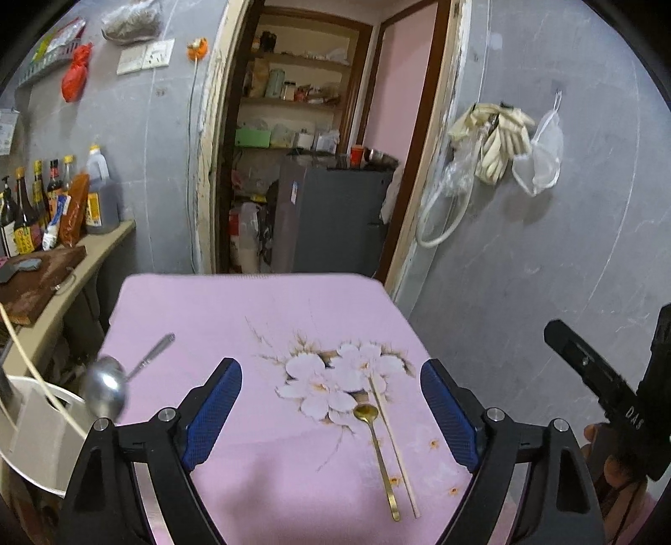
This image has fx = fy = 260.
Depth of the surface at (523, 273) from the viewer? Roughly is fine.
23 in

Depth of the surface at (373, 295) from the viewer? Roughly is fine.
18 in

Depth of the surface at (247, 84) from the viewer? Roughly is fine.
51 in

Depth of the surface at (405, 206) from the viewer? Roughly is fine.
35 in

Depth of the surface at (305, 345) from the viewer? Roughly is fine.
14 in

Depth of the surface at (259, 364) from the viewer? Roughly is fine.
12 in

